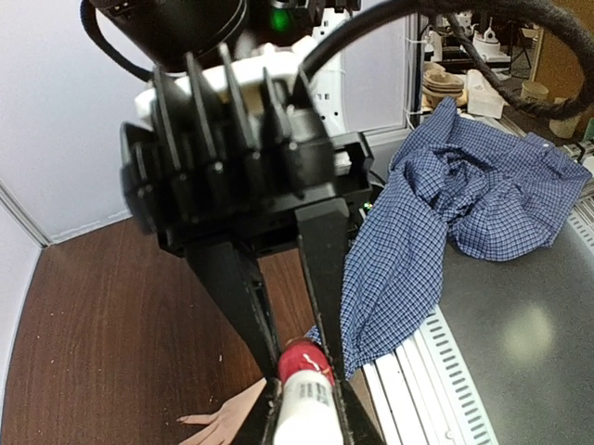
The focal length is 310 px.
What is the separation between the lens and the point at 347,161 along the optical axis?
128mm

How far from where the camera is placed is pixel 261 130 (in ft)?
0.228

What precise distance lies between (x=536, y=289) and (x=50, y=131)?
0.944 meters

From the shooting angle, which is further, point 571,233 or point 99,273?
point 99,273

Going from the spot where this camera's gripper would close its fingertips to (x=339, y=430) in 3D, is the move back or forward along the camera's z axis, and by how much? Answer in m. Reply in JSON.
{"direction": "back", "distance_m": 0.029}

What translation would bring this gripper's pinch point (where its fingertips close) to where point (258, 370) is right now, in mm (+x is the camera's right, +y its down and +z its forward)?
(-64, 131, 292)

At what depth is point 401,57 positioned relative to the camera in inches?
22.25

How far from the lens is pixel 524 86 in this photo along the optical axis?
189.0cm

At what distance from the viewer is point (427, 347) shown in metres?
0.369

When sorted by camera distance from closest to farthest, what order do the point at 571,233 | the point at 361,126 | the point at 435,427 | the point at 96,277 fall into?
the point at 435,427, the point at 571,233, the point at 96,277, the point at 361,126

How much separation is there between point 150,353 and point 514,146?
2.560 ft

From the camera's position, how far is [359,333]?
377 mm

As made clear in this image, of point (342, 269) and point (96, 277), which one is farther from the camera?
point (96, 277)

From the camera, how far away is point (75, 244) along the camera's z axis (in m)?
0.614

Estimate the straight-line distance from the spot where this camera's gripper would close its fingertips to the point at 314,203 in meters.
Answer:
0.067

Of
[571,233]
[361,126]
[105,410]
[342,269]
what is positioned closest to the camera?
[342,269]

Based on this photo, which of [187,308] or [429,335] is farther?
[187,308]

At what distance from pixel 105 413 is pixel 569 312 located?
2.361 feet

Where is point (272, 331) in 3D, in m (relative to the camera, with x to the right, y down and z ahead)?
(-0.014, 0.042, 0.128)

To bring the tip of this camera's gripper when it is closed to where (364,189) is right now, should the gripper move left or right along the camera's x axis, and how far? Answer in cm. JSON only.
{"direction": "right", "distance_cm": 2.6}

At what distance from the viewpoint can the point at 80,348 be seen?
0.432 m

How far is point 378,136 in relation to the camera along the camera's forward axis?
2.222 feet

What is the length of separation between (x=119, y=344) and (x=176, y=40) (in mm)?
489

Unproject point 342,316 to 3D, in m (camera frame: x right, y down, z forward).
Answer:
(0.044, 0.100, 0.360)

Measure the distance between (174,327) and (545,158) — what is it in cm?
75.9

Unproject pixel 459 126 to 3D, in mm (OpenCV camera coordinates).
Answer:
(354, -242, 632)

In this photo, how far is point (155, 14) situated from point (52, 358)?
62.0 cm
